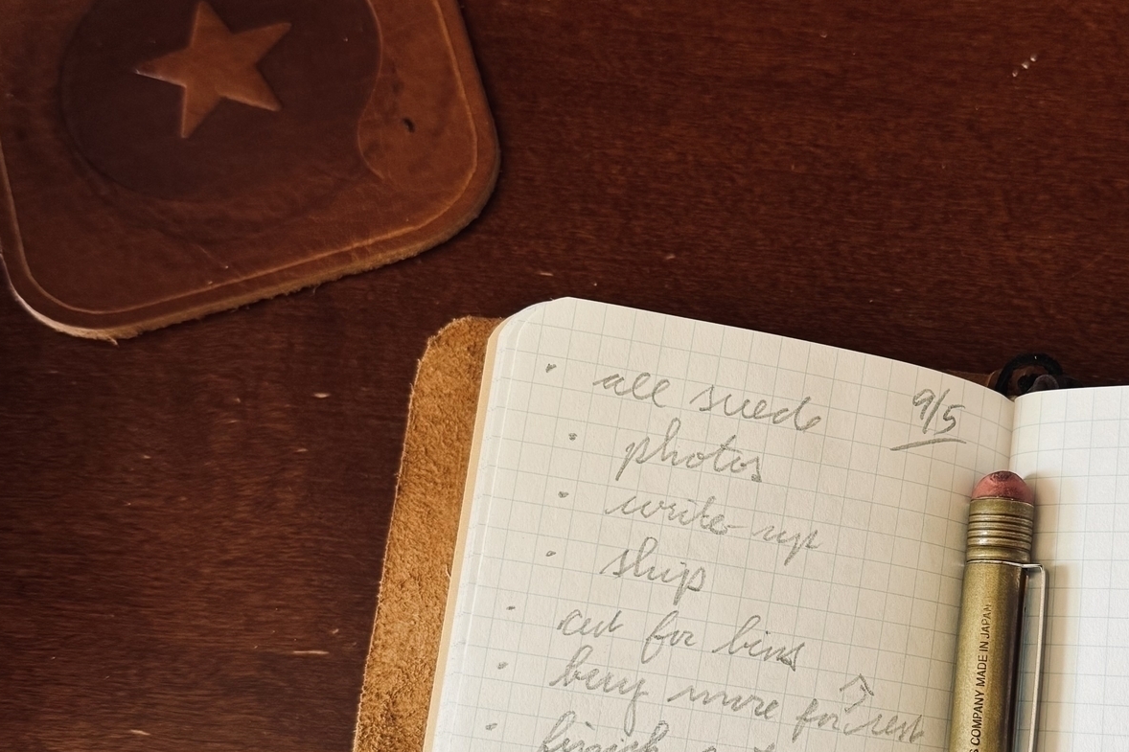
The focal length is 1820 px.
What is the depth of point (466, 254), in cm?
30.8
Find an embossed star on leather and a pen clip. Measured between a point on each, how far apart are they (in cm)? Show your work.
Embossed star on leather: pixel (218, 68), depth ≈ 31.2 cm
Pen clip: pixel (1028, 686), depth ≈ 27.6 cm
Gap in the image plane ≈ 17.0 cm
Depth gap = 31.2 - 27.6 = 3.6 cm
Straight-line distance = √(gap in the image plane² + depth gap²) = √(17.0² + 3.6²) = 17.4 cm
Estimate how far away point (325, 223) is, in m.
0.307
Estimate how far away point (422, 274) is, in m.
0.308
